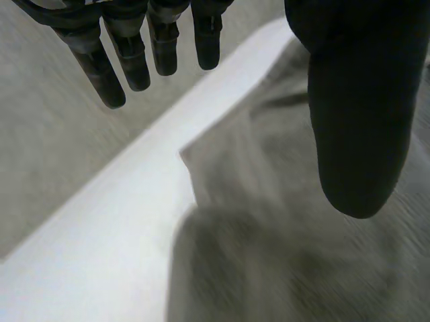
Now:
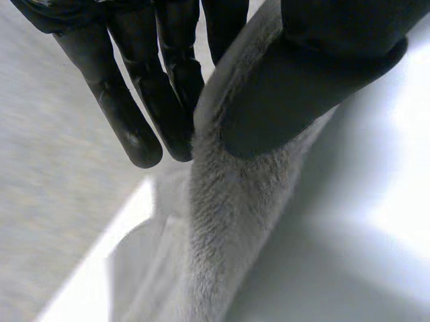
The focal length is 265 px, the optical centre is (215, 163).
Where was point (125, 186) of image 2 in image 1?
[85, 168]
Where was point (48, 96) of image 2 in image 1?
[13, 59]
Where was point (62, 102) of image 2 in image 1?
[28, 68]
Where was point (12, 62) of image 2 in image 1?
out of view
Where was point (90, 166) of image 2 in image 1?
[50, 141]
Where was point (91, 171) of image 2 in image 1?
[50, 146]
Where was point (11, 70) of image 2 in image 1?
out of view
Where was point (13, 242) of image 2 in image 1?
out of view
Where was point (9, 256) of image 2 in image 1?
out of view
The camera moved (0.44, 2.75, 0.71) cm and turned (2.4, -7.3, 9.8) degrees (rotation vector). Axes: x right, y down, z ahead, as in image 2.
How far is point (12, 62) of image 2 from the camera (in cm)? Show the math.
Match in image 1: out of view, so can't triangulate
Depth by eye ≈ 58.0 cm
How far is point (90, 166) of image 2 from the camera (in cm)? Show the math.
Match in image 1: (50, 141)
Lens distortion: small
With the camera's turn undone = (50, 141) rotated by (-2.4, 7.3, -9.8) degrees = (93, 177)
Parallax in y = 177 - 166 = 11 px
Pixels from centre = 177 - 163 = 14 px
Depth = (focal length · move down - pixels from centre · move ahead) / parallax = (265 · 2.75 - 14 · 0.71) / 11 = (728.75 - 9.94) / 11 = 718.81 / 11 = 65.3 cm
